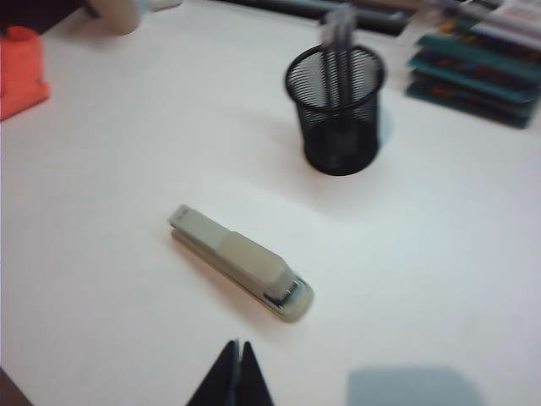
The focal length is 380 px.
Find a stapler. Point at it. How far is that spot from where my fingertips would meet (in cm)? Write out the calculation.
Where the fingertips would meet: at (239, 351), depth ≈ 9.6 cm
Stapler: at (241, 263), depth ≈ 30.9 cm
Forward = object depth - fingertip depth = 30.9 - 9.6 = 21.3 cm
Right of the fingertips ≈ -1.8 cm
Down from the fingertips ≈ 1.3 cm
Total distance = √(forward² + right² + down²) = √(21.3² + (-1.8)² + 1.3²) = 21.4 cm
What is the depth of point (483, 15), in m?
0.385
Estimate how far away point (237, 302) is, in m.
0.349
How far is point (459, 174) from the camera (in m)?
0.371
